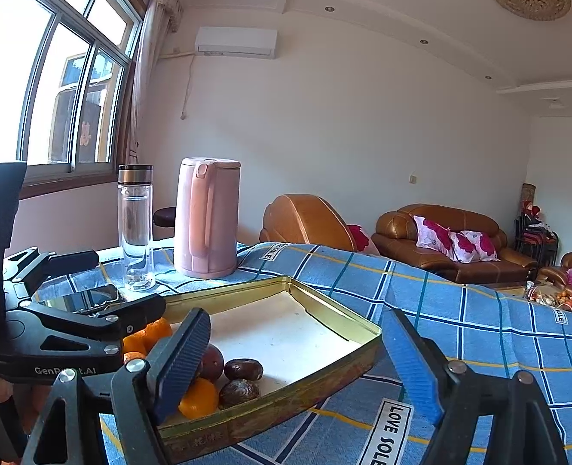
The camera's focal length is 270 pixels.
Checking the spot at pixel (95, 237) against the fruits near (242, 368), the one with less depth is the fruits near (242, 368).
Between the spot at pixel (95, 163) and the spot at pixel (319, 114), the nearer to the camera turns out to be the spot at pixel (95, 163).
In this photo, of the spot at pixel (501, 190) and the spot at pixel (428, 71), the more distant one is the spot at pixel (501, 190).
